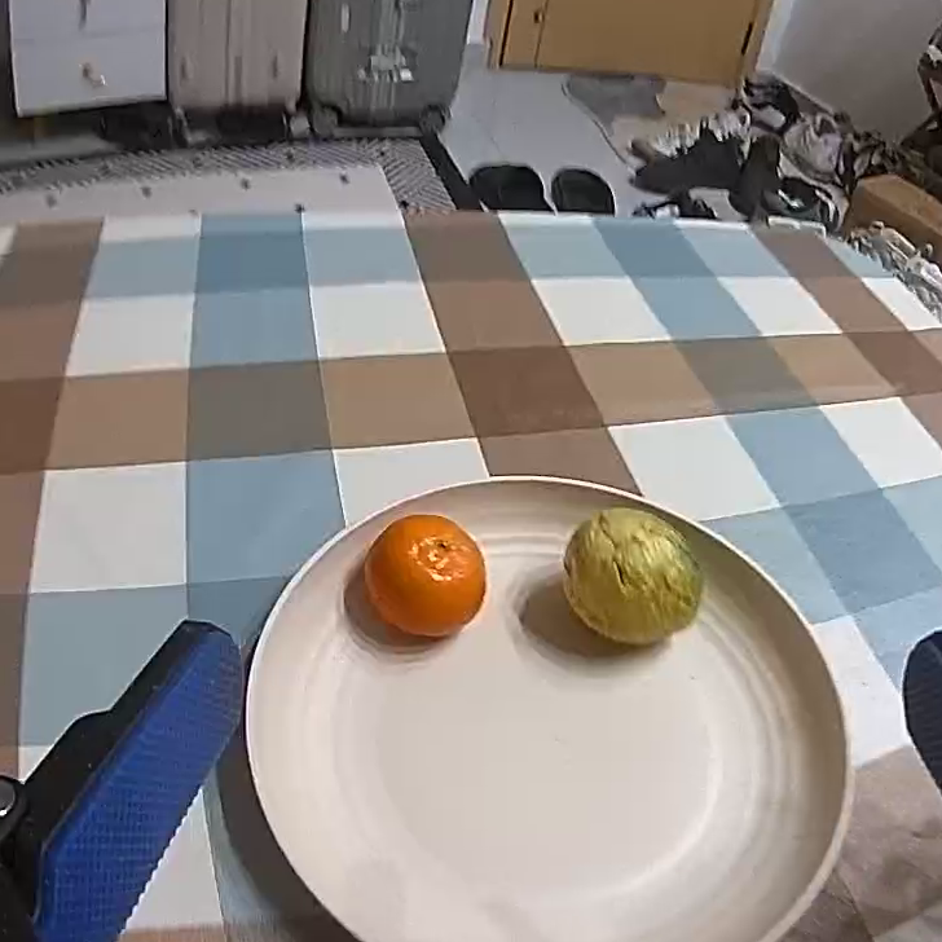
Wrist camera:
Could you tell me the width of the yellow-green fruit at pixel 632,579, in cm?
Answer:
~4.5 cm
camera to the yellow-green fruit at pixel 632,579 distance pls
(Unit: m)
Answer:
~0.262 m
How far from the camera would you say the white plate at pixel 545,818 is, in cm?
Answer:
~23.1 cm
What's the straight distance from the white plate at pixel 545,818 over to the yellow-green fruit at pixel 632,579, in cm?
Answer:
~8.6 cm
